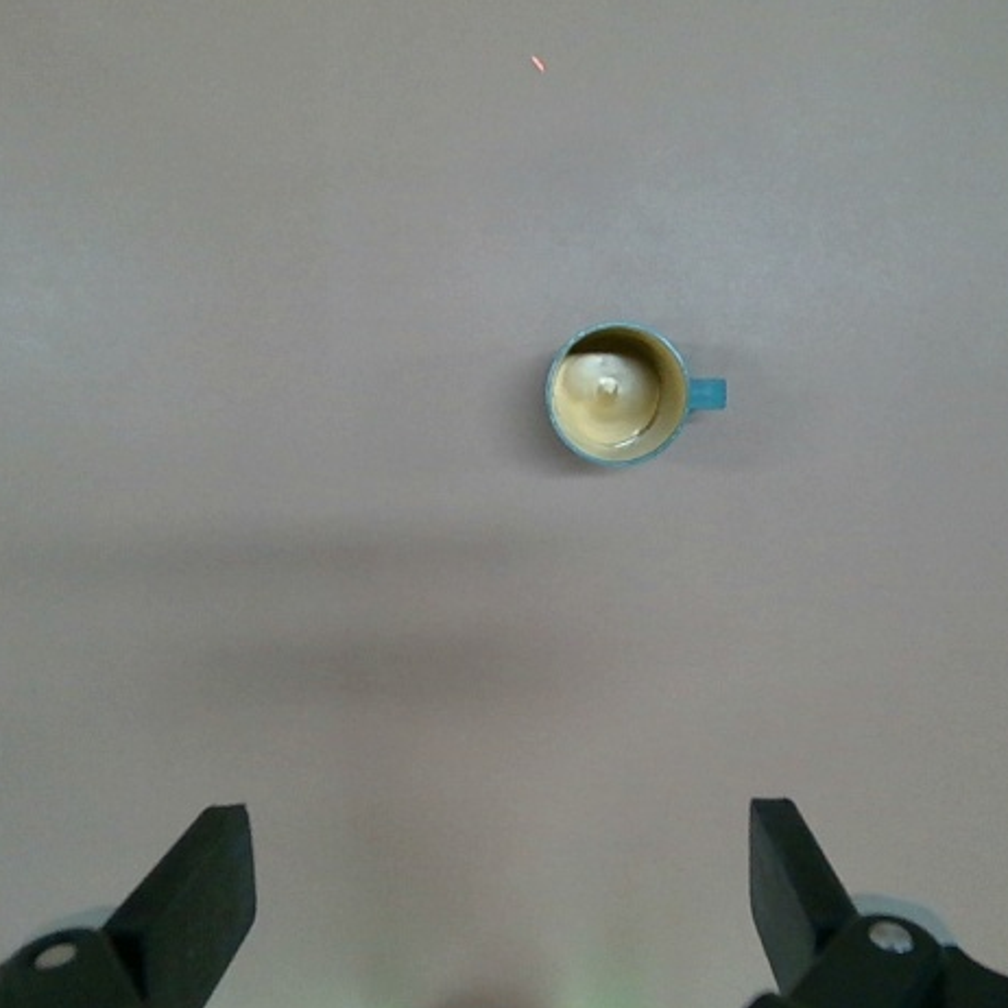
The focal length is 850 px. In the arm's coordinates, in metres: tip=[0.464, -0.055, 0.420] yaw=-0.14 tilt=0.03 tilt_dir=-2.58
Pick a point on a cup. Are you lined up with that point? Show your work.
Cup: pixel (622, 391)
Spot straight below the gripper: (550, 512)
Gap right in the picture ≈ 0.050 m
Gap up in the picture ≈ 0.083 m
Picture right, in the arm's axes = (cos(yaw), sin(yaw)) = (cos(-0.14), sin(-0.14)) = (0.990, -0.140)
Picture up, in the arm's axes = (-sin(yaw), cos(yaw)) = (0.140, 0.990)
Move = gap right × picture right + gap up × picture up = 0.050 × (0.990, -0.140) + 0.083 × (0.140, 0.990) = (0.061, 0.075) m
Goal = tip + move = (0.464, -0.055) + (0.061, 0.075) = (0.525, 0.020) m
Length of the move = √(0.061² + 0.075²) = 0.097 m
Lined up (within 0.02 m)? 0.097 ≥ 0.02, so no
